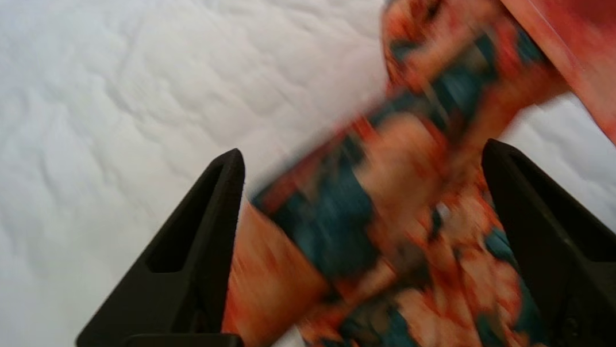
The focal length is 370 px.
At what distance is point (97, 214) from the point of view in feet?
1.449

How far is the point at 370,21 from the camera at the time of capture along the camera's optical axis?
1.677ft

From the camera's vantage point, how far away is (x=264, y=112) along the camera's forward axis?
1.555ft

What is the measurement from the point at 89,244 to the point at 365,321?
31.8 centimetres

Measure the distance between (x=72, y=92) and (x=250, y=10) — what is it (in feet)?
0.831

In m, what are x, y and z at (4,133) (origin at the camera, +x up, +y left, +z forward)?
(0.049, 0.377, 0.487)

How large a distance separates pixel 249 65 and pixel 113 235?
0.852 ft

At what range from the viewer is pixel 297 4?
0.525m

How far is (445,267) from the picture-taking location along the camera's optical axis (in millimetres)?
419

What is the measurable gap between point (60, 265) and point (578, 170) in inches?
24.67

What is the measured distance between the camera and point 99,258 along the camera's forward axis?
0.429 m

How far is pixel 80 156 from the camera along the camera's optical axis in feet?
1.521

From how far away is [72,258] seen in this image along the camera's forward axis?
43.2 cm

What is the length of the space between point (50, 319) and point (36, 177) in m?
0.165

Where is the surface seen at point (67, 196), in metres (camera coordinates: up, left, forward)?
(-0.027, 0.279, 0.452)

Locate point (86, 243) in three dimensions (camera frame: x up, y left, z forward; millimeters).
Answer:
(-79, 248, 434)

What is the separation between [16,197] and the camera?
460 millimetres

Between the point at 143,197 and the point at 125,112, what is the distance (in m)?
0.115
